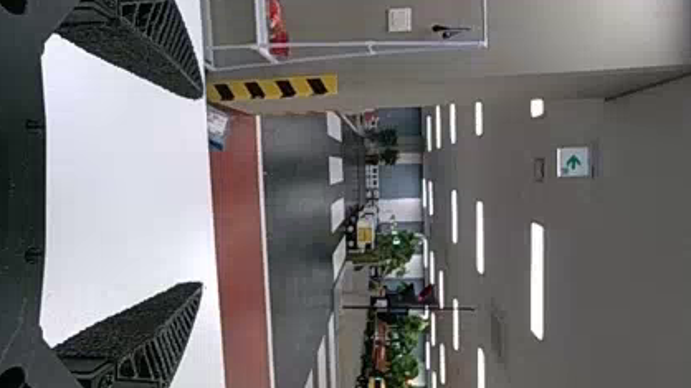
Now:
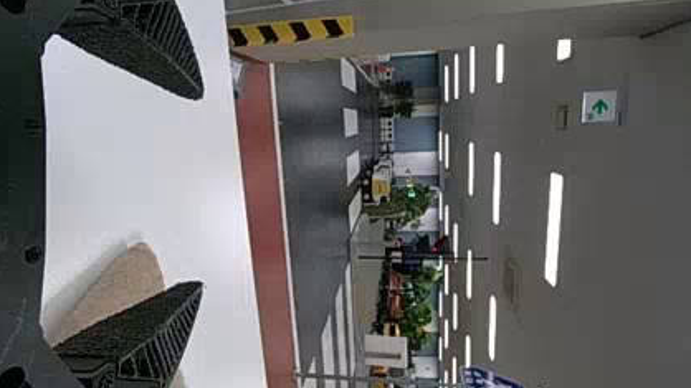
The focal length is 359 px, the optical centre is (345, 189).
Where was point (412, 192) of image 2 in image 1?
[397, 239]
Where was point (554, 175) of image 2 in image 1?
[535, 227]
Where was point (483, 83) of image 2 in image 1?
[463, 134]
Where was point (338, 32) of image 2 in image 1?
[322, 90]
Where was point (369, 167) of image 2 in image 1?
[354, 213]
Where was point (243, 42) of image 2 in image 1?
[230, 96]
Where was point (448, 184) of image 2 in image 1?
[433, 230]
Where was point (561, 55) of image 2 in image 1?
[534, 112]
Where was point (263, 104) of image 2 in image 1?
[248, 155]
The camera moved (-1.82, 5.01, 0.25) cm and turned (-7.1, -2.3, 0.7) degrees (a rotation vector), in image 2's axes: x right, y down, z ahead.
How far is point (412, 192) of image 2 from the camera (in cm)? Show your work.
In image 1: (397, 239)
Lens distortion: small
Without the rotation = (397, 239) rotated by (7.1, 2.3, -0.7) degrees = (412, 194)
Shift in y = 194 − 192 = 2 px, too small to triangulate
Estimated depth ≈ 965.4 cm
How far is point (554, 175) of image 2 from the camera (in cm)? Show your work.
In image 1: (535, 227)
Lens distortion: small
Without the rotation = (535, 227) rotated by (7.1, 2.3, -0.7) degrees = (553, 180)
Shift in y = 180 − 175 = 5 px, too small to triangulate
Estimated depth ≈ 384.0 cm
